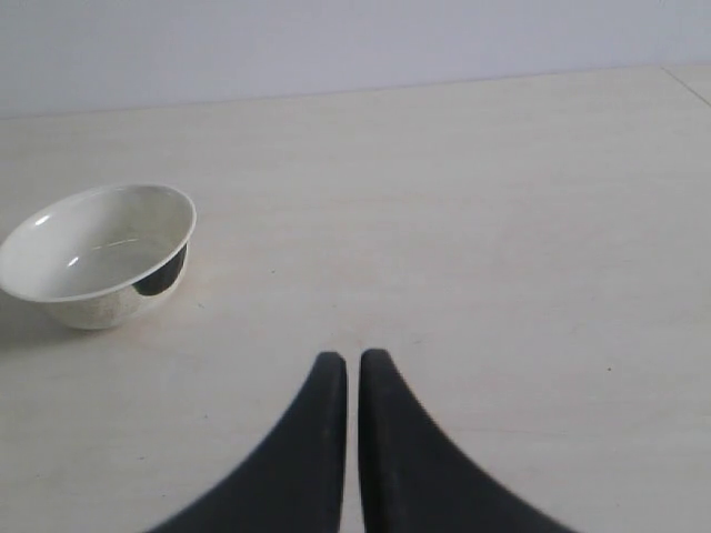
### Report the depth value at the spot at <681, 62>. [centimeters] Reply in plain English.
The depth of the spot at <681, 62> is 67.4 cm.

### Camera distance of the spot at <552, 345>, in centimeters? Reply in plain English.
The estimated depth of the spot at <552, 345> from the camera is 33.5 cm.

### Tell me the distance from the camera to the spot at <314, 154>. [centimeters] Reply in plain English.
Along the camera's viewing axis, the spot at <314, 154> is 54.9 cm out.

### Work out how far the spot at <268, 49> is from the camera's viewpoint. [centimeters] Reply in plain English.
The camera is separated from the spot at <268, 49> by 63.0 cm.

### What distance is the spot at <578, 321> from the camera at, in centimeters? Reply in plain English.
Relative to the camera, the spot at <578, 321> sits at a depth of 35.0 cm.

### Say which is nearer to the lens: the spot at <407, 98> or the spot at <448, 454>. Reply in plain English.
Measured from the camera, the closer of the spot at <407, 98> and the spot at <448, 454> is the spot at <448, 454>.

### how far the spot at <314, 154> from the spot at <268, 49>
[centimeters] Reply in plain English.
The actual distance between the spot at <314, 154> and the spot at <268, 49> is close to 16.7 cm.

